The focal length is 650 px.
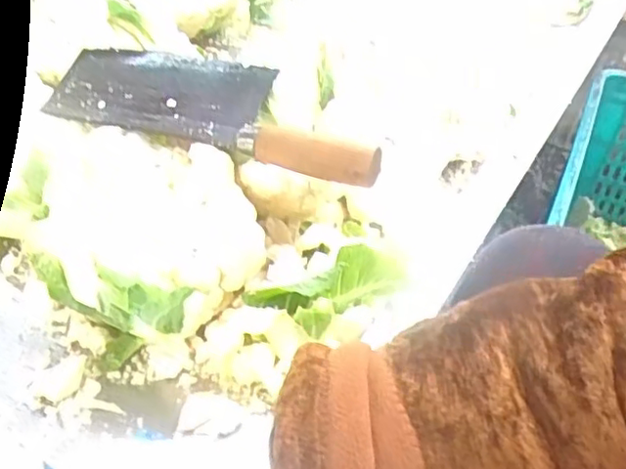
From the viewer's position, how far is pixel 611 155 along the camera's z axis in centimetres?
102.0

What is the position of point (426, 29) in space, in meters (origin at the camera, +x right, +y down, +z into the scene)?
(0.191, -0.344, 1.086)

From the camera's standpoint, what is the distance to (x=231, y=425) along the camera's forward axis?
41.2cm

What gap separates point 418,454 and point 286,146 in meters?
0.251

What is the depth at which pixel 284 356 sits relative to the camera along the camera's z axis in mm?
433

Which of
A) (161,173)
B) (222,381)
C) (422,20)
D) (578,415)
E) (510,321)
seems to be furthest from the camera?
(422,20)

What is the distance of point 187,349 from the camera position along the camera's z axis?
0.445 metres

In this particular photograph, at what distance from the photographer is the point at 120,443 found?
290mm

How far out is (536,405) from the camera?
0.797 ft

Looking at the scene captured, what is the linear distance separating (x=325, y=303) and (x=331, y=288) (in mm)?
15

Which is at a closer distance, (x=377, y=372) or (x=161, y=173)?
(x=377, y=372)

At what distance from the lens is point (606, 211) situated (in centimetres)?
107.5

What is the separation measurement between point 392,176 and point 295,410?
339 millimetres

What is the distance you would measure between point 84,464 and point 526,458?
18.4 cm

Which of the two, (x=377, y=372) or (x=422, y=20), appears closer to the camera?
(x=377, y=372)

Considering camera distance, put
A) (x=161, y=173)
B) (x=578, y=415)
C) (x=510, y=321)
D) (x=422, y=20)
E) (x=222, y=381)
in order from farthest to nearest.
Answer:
1. (x=422, y=20)
2. (x=161, y=173)
3. (x=222, y=381)
4. (x=510, y=321)
5. (x=578, y=415)

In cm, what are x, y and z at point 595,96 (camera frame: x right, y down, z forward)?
(38.7, -19.0, 88.6)

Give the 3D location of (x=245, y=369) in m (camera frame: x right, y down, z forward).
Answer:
(-0.045, 0.091, 0.433)

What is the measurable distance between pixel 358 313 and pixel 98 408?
7.21 inches

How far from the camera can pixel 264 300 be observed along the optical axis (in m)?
0.450

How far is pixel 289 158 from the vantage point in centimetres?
44.2

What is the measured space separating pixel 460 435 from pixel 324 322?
19.8 cm

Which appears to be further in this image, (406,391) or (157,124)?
(157,124)
